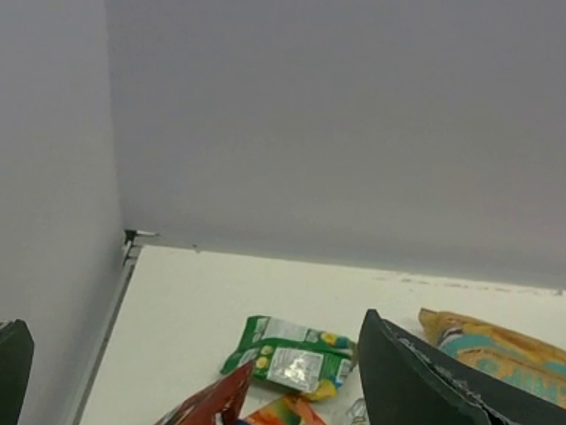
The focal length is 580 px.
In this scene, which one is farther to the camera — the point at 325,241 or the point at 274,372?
the point at 325,241

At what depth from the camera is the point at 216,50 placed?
77.1 cm

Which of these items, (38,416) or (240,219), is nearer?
(38,416)

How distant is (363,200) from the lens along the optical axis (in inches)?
35.19

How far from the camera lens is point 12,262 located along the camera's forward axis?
1.749 feet

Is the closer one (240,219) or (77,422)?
(77,422)

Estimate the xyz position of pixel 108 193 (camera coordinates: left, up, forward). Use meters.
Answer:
(0.262, 0.029, 0.840)

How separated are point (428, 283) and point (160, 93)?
0.49 m

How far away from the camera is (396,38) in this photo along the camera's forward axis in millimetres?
754

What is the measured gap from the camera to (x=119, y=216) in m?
0.92

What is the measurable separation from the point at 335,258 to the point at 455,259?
7.47 inches

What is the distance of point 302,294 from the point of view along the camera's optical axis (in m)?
0.86

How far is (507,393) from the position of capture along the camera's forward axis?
3.84 inches

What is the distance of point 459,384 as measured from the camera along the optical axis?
9.9 centimetres

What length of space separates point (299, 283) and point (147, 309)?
0.23 meters

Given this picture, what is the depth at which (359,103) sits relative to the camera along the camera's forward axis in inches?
31.72

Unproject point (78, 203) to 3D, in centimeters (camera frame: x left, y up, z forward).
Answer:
(26.0, 1.2, 71.1)

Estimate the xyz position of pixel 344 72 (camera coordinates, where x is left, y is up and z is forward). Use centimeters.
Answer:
(-7.8, 18.1, 78.2)

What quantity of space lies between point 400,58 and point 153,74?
0.33 m

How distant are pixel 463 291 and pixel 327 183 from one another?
269mm

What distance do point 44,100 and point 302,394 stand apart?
0.44m
